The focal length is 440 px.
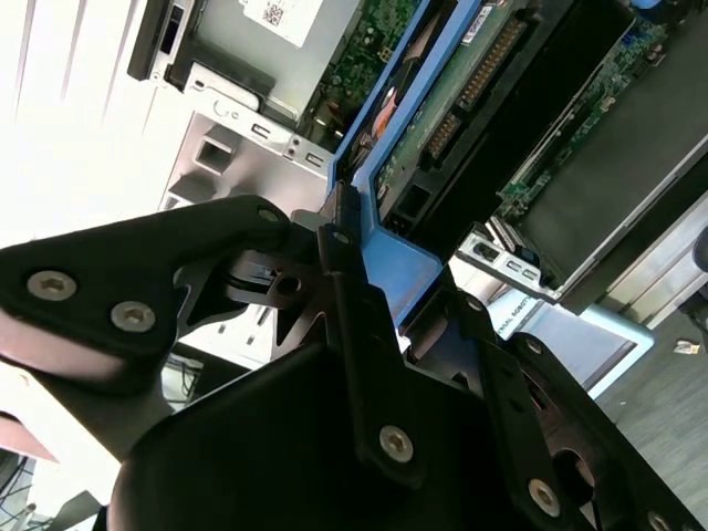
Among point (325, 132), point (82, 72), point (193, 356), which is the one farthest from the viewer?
point (193, 356)

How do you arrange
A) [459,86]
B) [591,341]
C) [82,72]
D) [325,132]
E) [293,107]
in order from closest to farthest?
[459,86] < [293,107] < [325,132] < [82,72] < [591,341]

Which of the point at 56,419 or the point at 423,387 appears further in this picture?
the point at 423,387

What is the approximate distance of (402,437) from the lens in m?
0.068

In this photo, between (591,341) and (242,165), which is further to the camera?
(591,341)

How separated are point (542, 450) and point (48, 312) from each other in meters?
0.087

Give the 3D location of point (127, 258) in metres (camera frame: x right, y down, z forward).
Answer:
(-0.041, -0.001, 0.080)

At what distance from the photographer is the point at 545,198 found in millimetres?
443

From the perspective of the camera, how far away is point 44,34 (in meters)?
0.396

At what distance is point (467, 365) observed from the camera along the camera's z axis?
104 mm

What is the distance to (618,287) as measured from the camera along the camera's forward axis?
53.8 cm

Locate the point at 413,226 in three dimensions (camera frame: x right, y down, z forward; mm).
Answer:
(19, -11, 140)

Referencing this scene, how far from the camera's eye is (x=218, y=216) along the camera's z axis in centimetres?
10.2

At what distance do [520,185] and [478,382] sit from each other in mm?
399

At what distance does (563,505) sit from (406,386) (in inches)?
1.25

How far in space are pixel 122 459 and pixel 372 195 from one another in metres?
0.112

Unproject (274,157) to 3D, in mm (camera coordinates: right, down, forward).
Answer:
(-80, -107, 449)

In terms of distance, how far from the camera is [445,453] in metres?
0.077

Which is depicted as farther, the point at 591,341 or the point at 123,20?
the point at 591,341

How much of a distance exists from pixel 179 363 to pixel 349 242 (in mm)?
1422

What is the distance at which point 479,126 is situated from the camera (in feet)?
0.412

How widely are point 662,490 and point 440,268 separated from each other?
7.4 cm

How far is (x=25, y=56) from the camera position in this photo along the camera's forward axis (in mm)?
405
